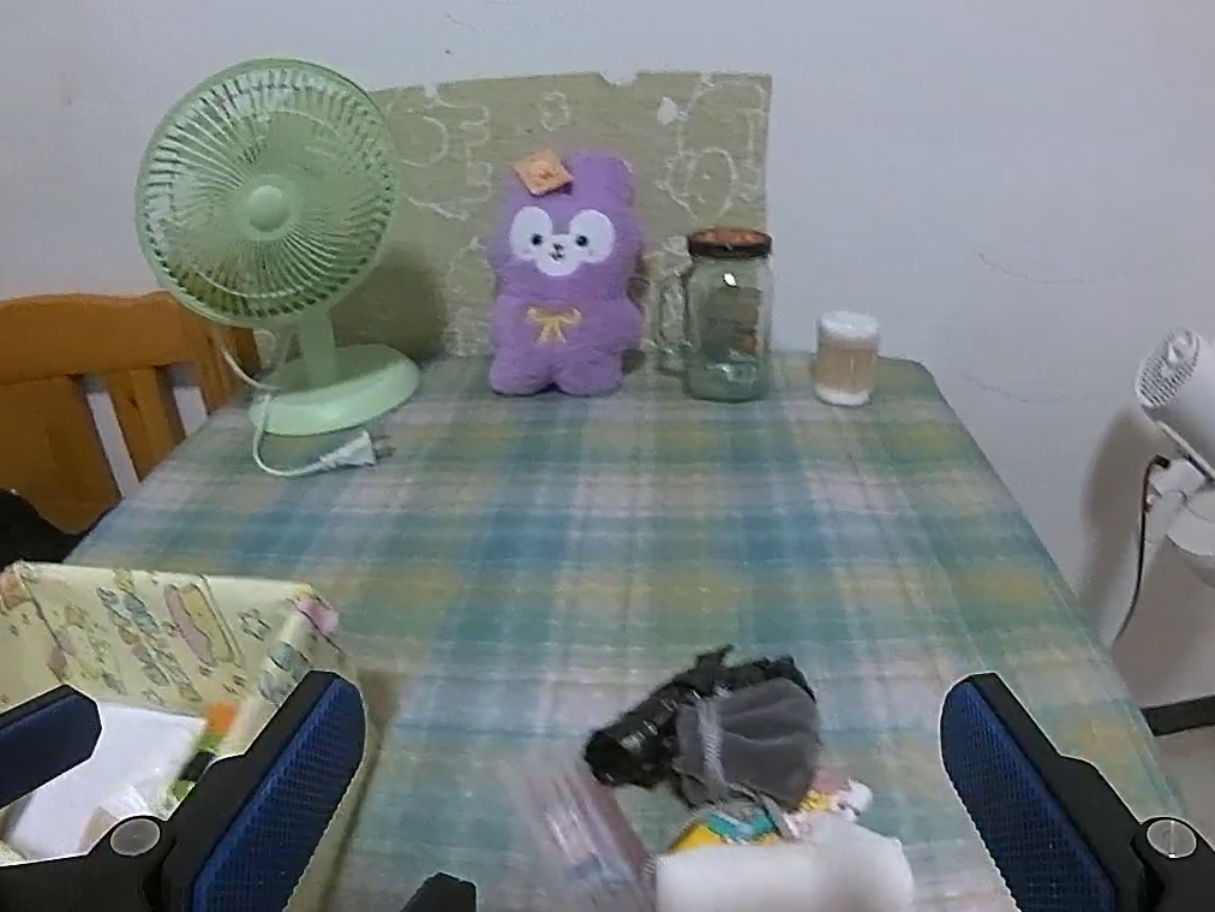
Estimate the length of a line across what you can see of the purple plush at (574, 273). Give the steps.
Physical span ≈ 12.2 cm
Edge pixels: (495, 273), (632, 273)
Apparent span = 632 - 495 = 137 px
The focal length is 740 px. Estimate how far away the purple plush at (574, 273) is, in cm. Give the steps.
Distance = focal length * physical span / apparent span = 740 * 12.2 / 137 = 65.9 cm
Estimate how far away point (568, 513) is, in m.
0.494
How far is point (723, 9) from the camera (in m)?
0.576
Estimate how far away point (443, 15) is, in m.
0.578
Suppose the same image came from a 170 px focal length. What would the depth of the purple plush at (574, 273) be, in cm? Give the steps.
Distance = focal length * physical span / apparent span = 170 * 12.2 / 137 = 15.1 cm
